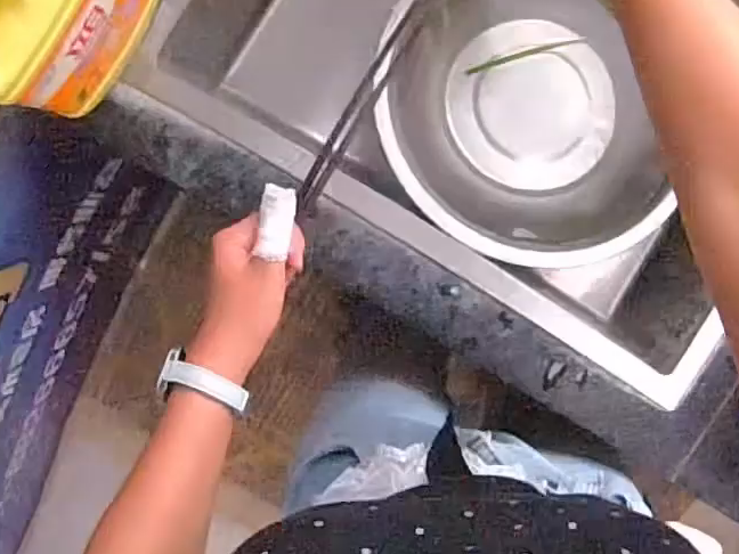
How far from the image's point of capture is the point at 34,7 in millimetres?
397

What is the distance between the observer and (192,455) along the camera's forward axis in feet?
1.382

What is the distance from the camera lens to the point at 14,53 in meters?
0.399

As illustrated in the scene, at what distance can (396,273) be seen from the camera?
0.602 m

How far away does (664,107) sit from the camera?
31.1 centimetres
